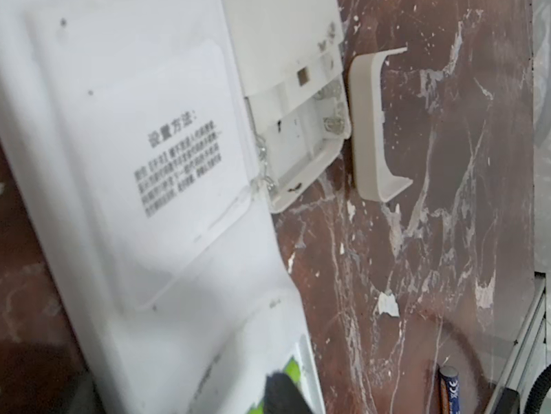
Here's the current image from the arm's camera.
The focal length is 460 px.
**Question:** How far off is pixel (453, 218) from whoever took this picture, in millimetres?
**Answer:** 323 millimetres

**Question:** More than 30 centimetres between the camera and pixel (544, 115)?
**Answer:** yes

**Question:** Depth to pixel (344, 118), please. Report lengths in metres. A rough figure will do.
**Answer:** 0.18 metres

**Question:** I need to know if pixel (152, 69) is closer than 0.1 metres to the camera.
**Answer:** yes

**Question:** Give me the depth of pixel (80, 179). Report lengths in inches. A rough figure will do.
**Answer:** 3 inches

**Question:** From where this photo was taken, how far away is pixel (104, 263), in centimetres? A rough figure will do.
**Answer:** 8 centimetres

